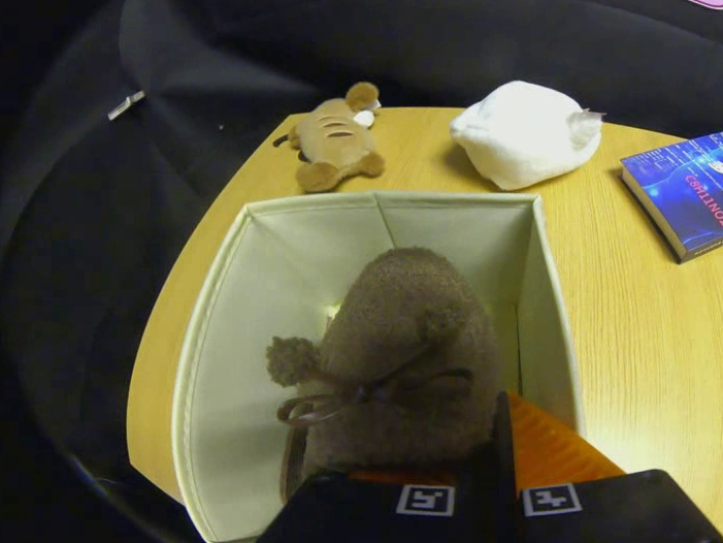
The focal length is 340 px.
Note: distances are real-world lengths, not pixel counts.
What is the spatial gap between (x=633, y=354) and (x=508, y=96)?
1.143ft

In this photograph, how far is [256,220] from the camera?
232 mm

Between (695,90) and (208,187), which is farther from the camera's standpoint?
(208,187)

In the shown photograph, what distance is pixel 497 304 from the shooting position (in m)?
0.28

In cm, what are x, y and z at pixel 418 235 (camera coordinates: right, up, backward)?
(3.6, 2.6, -21.4)

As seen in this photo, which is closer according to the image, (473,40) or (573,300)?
(573,300)

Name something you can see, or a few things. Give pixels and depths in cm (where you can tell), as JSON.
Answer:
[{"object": "shoe", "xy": [398, 360]}, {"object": "table", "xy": [707, 371], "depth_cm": 18.6}, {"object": "book", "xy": [713, 189], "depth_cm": 22.6}, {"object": "plush toy", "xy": [333, 147], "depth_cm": 43.0}, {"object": "box", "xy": [274, 289], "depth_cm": 25.1}]

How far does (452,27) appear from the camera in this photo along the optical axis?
416mm

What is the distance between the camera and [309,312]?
0.958 feet

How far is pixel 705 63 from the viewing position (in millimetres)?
244

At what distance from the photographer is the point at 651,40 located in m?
0.28

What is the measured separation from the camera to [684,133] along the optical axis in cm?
39.4

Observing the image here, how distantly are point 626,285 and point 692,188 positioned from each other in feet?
0.59

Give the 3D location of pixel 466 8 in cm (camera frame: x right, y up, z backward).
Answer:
(11.2, 49.1, -37.4)

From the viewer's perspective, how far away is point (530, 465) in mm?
79

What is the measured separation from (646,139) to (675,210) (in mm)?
238
